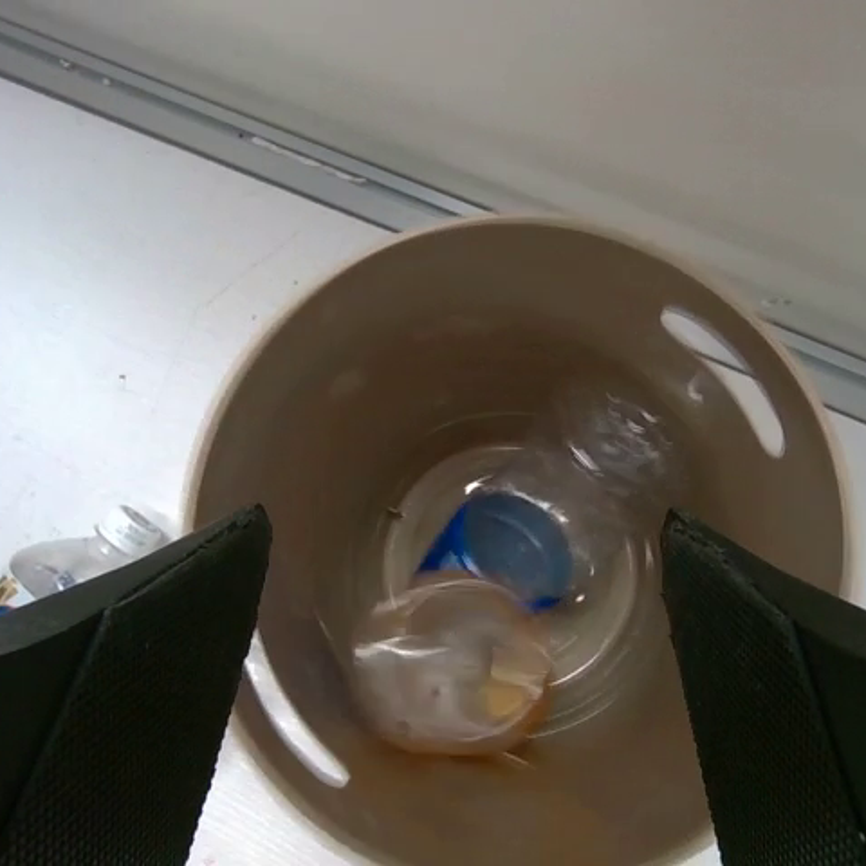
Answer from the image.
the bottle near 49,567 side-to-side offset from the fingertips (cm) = left: 23.9
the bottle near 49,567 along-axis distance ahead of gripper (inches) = 4.2
